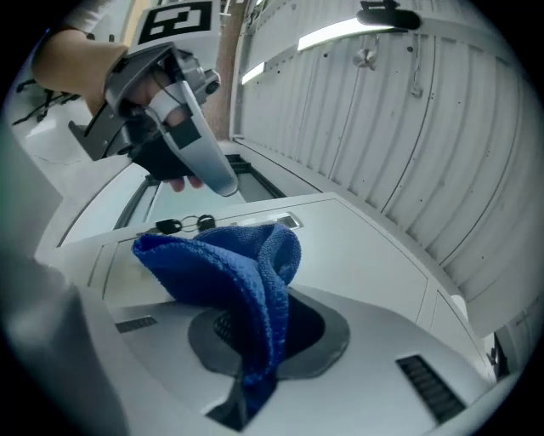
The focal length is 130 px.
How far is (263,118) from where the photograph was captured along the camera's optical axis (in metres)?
2.499

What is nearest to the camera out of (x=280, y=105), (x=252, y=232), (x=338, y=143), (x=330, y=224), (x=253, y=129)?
(x=252, y=232)

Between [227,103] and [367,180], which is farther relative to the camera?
[227,103]

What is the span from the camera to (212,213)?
188 millimetres

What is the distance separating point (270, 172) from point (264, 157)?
367 mm

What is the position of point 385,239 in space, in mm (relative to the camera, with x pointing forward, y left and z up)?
(198, -214, -41)

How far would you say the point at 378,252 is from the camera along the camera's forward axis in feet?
0.563

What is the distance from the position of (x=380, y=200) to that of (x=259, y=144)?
9.348 ft

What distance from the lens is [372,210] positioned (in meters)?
1.056

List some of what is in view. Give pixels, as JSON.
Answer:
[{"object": "cloth", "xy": [242, 272]}]

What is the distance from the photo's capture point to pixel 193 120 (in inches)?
2.70

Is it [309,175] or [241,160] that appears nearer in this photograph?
[309,175]

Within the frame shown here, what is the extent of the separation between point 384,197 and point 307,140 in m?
1.269

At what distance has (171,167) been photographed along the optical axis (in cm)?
10.1

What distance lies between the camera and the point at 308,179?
1.541m

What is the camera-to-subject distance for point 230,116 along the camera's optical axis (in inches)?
131.23

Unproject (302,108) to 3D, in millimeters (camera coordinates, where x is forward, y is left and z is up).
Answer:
(1529, -423, 1605)

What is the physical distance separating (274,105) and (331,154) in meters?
1.742
